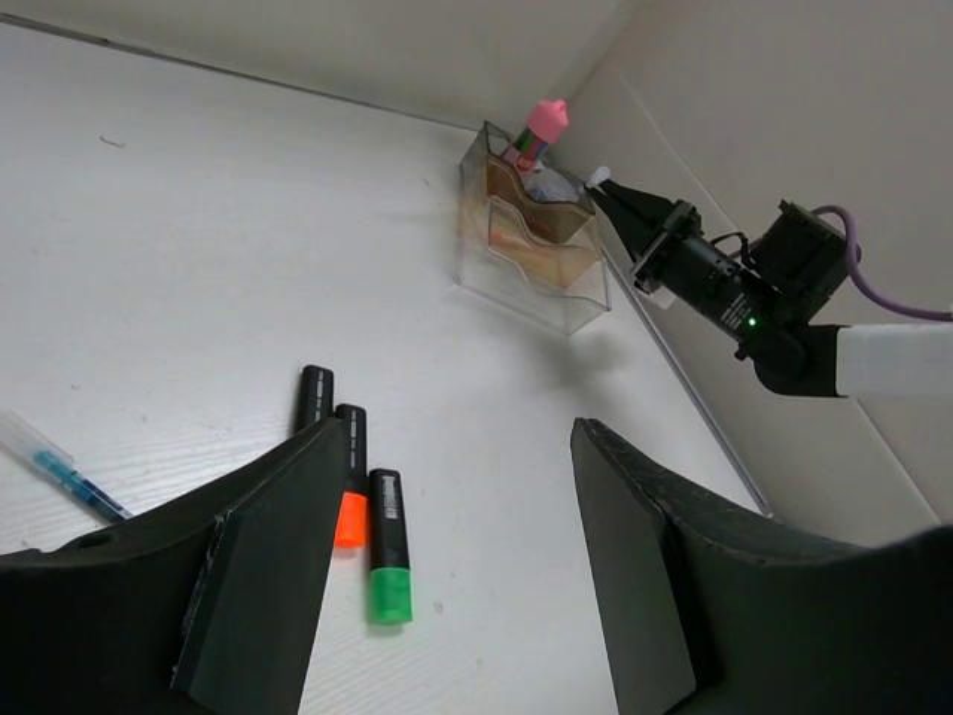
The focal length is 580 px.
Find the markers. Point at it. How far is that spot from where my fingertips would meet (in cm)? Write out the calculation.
Where the fingertips would meet: pixel (457, 429), depth ≈ 14.9 cm
Markers: pixel (384, 544), depth ≈ 38.6 cm
Ahead = object depth - fingertip depth = 38.6 - 14.9 = 23.7 cm
Right of the fingertips ≈ -5.8 cm
Down from the fingertips ≈ 10.2 cm
Distance = √(ahead² + right² + down²) = √(23.7² + (-5.8)² + 10.2²) = 26.4 cm
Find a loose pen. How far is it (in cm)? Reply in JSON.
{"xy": [52, 465], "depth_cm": 31.3}
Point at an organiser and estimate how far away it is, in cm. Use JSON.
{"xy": [529, 239], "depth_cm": 64.9}
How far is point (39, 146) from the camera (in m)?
0.414
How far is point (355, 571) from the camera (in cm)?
37.9
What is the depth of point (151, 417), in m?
0.358
